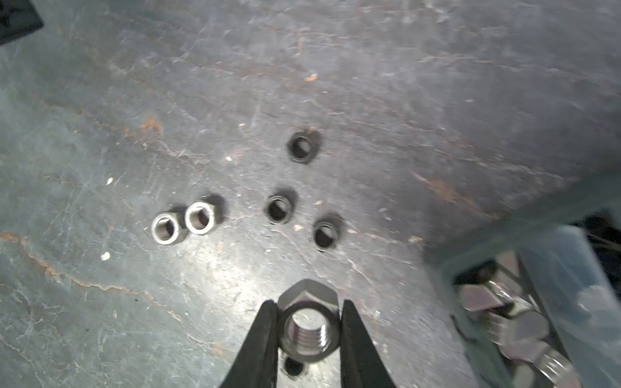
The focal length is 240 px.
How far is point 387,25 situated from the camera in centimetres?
18.6

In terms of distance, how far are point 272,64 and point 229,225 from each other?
0.419 feet

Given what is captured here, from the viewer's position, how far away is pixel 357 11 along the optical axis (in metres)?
0.188

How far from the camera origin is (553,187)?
174 mm

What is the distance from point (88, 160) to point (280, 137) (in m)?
0.172

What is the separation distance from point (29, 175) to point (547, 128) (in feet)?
1.401

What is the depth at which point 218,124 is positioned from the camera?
19.9cm

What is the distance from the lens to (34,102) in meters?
0.216

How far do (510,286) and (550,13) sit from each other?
187mm

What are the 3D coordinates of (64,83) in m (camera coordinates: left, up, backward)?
(0.222, 0.093, -0.213)

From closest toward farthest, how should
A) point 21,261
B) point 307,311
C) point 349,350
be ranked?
point 349,350 → point 307,311 → point 21,261

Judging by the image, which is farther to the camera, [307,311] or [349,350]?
[307,311]

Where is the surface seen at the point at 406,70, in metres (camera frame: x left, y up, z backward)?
(-0.074, 0.089, -0.184)

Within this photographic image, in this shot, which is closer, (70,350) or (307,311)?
(307,311)

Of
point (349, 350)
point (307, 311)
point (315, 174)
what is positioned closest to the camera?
point (349, 350)

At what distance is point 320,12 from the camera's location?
19.1 centimetres

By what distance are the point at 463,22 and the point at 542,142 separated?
10.2cm

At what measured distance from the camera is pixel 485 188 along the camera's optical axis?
0.586 ft

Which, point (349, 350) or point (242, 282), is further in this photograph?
point (242, 282)

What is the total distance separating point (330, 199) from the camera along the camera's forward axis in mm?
190

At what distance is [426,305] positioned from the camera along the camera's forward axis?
0.183m

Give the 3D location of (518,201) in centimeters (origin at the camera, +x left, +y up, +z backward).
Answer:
(-15.0, -0.4, -17.7)

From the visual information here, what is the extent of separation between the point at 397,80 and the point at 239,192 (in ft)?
0.488
